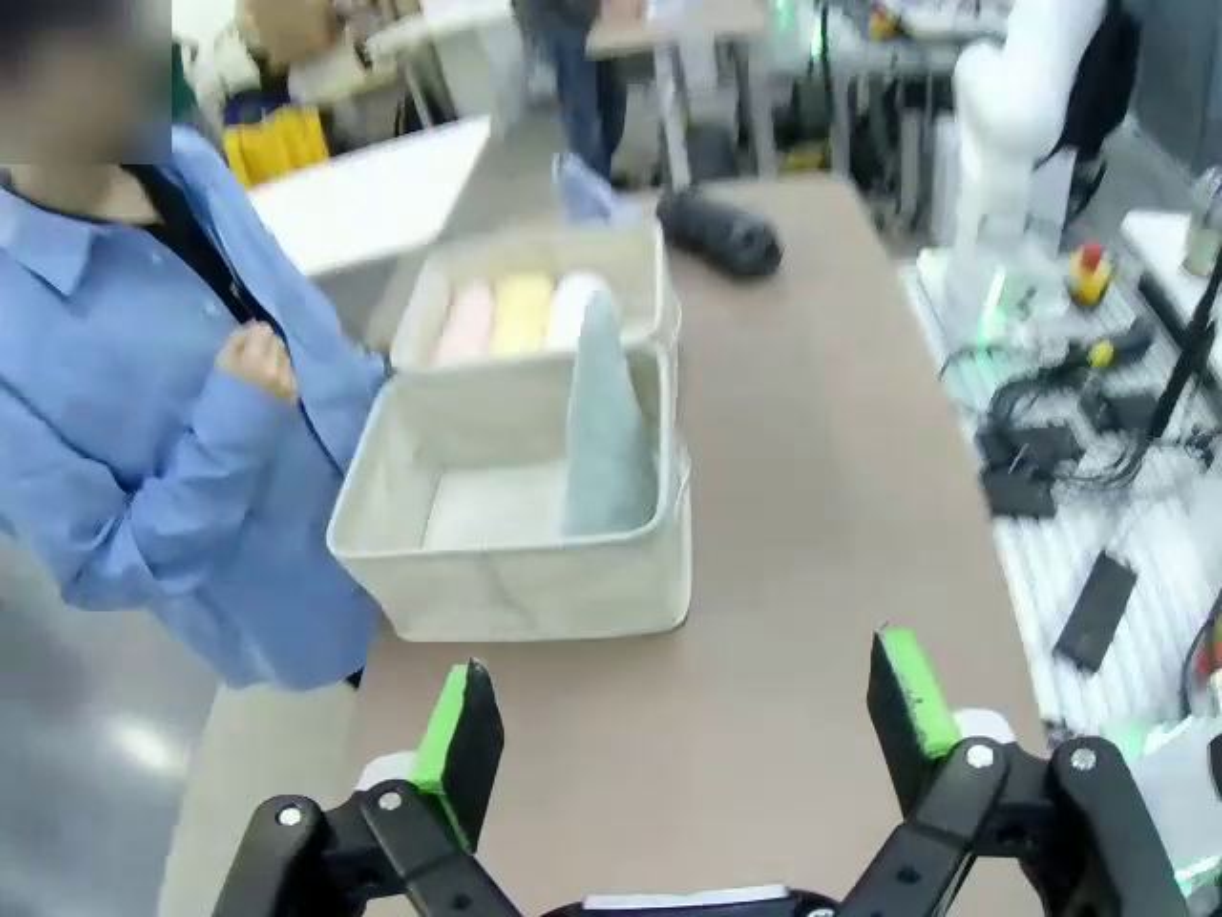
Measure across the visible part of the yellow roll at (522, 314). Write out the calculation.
True span ≈ 6.4 cm
Edges: (495, 312), (548, 317)
Apparent span = √((548 - 495)² + (317 - 312)²) = 53 px
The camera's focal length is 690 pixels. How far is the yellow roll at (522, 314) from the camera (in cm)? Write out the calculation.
Depth = focal length × true span / apparent span = 690 × 6.4 / 53 = 83.3 cm
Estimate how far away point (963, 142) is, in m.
0.826
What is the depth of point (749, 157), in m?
2.509
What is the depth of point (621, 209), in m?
0.942
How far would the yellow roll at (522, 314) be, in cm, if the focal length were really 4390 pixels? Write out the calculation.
Depth = focal length × true span / apparent span = 4390 × 6.4 / 53 = 530.1 cm
